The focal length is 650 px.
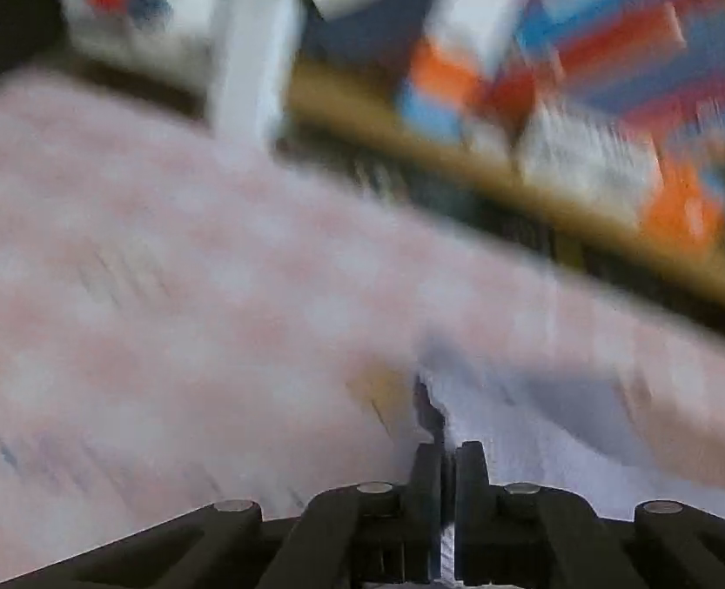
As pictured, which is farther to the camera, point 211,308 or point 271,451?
point 211,308

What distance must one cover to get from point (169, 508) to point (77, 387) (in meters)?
0.068

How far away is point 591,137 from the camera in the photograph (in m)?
0.394

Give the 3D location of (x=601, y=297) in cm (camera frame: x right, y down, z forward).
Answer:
(15.3, 0.2, 39.8)

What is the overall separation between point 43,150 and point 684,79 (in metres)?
0.427

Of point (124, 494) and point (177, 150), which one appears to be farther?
point (177, 150)

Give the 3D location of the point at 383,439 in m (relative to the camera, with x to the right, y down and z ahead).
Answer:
(0.008, 0.062, 0.273)

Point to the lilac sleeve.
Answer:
(523, 448)

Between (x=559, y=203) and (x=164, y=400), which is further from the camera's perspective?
(x=559, y=203)

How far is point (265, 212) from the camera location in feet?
1.237

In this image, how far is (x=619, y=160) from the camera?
388 millimetres

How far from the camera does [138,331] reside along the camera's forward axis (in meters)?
0.284

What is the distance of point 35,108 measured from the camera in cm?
40.5

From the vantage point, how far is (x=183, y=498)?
22.9 centimetres

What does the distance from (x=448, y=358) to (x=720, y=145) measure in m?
0.272

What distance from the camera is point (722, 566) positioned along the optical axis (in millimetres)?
67

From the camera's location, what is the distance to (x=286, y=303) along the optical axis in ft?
1.062

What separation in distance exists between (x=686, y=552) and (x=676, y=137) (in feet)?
1.354
